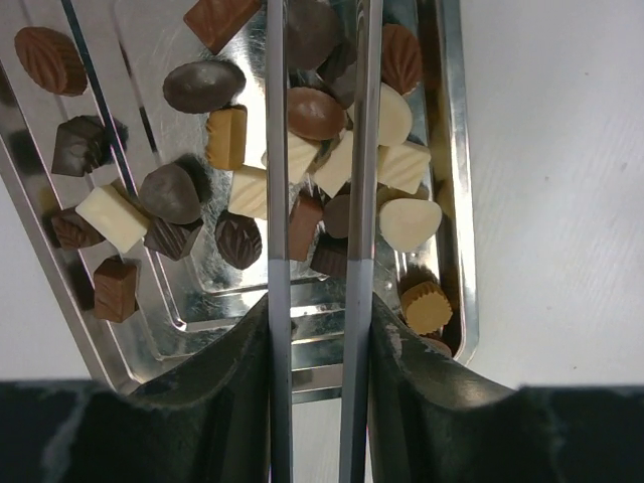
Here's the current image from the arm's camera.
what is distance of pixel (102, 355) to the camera 28.9 cm
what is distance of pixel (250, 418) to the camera 8.2 cm
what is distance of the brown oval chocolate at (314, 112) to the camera 21.9 cm
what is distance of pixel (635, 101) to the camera 23.1 cm
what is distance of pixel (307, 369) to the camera 29.8 cm
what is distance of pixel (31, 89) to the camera 23.6 cm
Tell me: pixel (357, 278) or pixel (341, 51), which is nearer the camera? pixel (357, 278)
